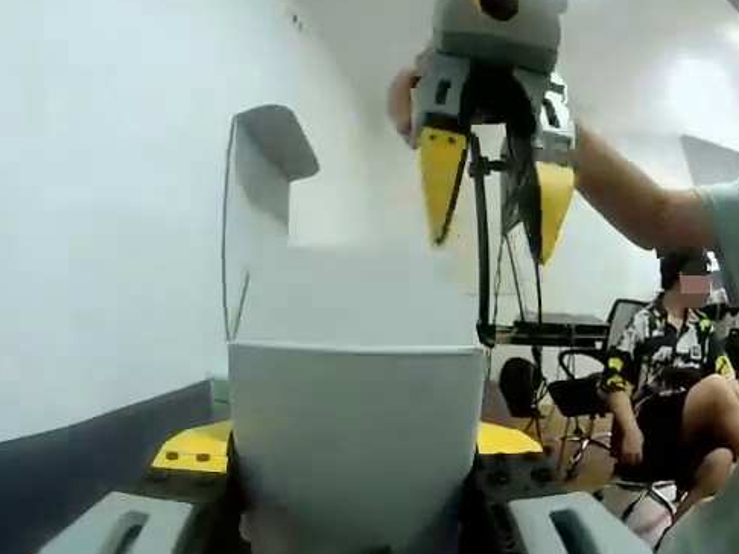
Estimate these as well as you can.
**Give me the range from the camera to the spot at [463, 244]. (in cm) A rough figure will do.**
Maybe 244 cm.

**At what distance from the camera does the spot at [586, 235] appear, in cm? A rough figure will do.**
It's 220 cm away.

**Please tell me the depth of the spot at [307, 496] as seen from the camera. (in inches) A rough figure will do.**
Estimated at 3 in.

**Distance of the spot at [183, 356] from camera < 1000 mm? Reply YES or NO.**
YES

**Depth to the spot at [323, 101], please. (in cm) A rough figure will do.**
160 cm from the camera.

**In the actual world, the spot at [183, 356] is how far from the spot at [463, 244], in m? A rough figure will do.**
About 2.19 m apart.

